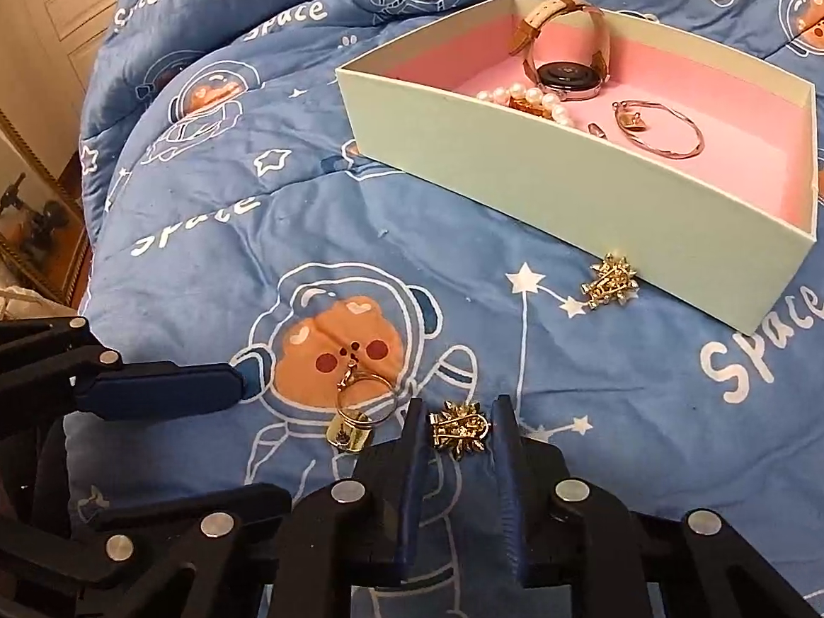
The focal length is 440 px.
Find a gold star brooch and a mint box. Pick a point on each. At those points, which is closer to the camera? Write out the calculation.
Gold star brooch: pixel (461, 427), depth ~ 12.2 cm
Mint box: pixel (534, 173), depth ~ 14.6 cm
Comparison: 12.2 < 14.6
Answer: gold star brooch
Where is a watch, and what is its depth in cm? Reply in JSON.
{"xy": [566, 68], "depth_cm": 23.2}
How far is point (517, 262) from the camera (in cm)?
15.8
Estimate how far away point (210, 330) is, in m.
0.15
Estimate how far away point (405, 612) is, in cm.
9.2
